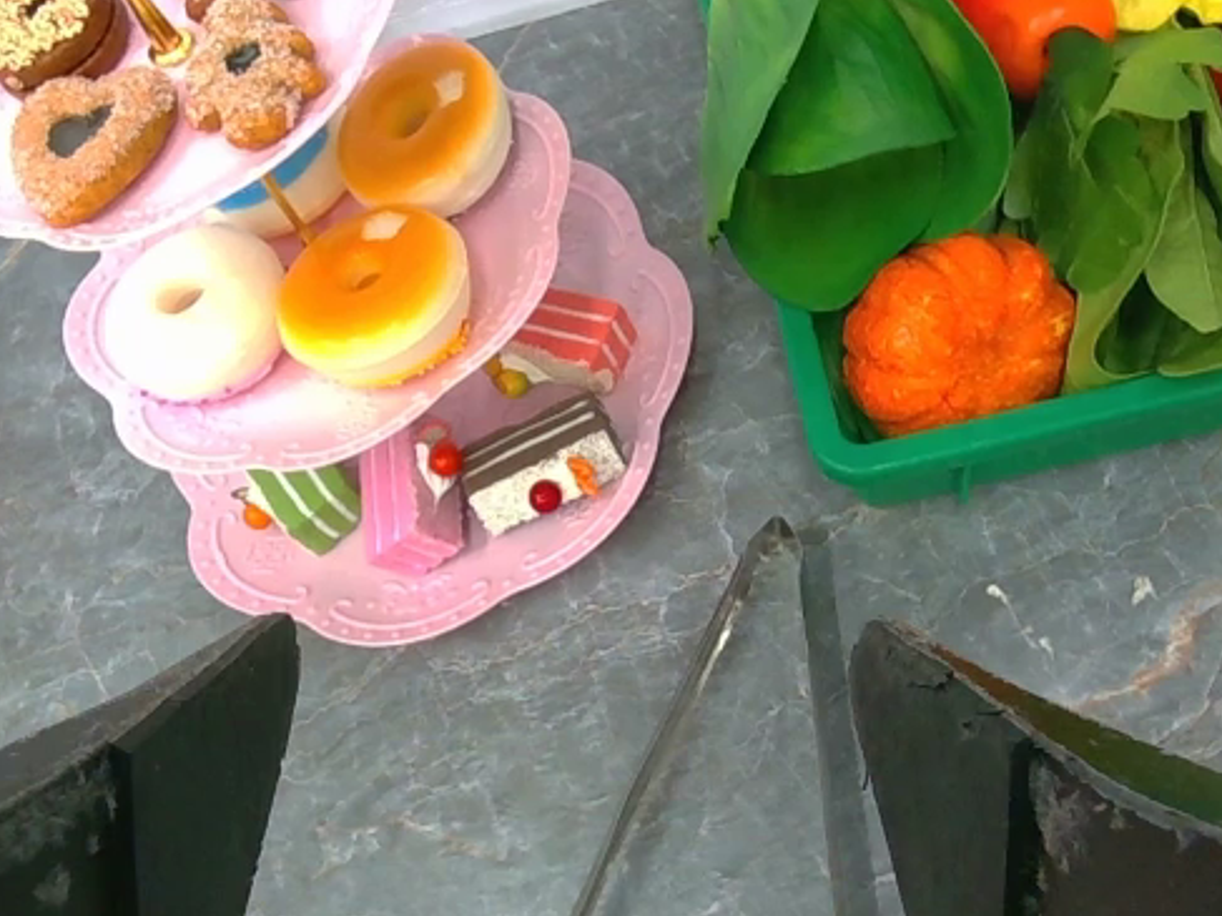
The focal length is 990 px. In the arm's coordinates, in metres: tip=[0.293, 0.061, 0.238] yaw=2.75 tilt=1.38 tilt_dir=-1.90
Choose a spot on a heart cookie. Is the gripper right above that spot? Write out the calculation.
Heart cookie: pixel (89, 136)
Where the gripper would land: (772, 859)
Offset right in the image ≈ -0.140 m
Offset up in the image ≈ 0.166 m
Image right, in the arm's axes = (cos(yaw), sin(yaw)) = (cos(2.75), sin(2.75)) = (-0.924, 0.382)
Image up, in the arm's axes = (-sin(yaw), cos(yaw)) = (-0.382, -0.924)
Move = offset right · image right + offset up · image up = -0.140 · (-0.924, 0.382) + 0.166 · (-0.382, -0.924) = (0.066, -0.207) m
Target = tip + move = (0.293, 0.061) + (0.066, -0.207) = (0.359, -0.146) m
Length of the move = √(0.066² + (-0.207)²) = 0.217 m
Lined up (within 0.02 m)? 0.217 ≥ 0.02, so no
